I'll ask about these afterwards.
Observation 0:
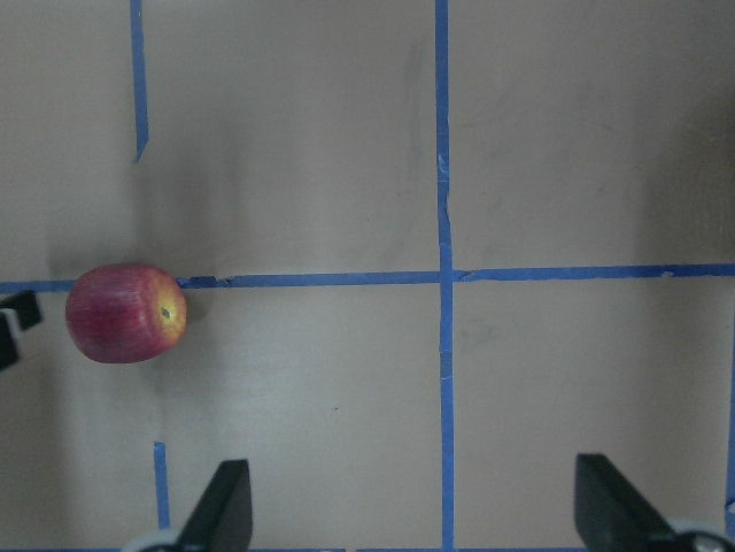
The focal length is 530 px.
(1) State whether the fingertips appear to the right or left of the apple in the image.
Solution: Right.
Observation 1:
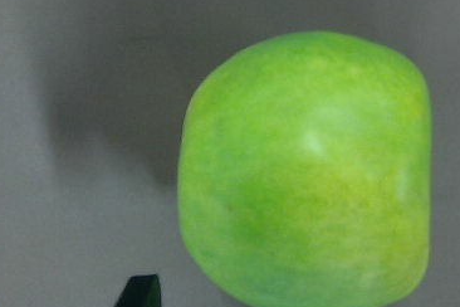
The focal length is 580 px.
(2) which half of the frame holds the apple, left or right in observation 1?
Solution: Right.
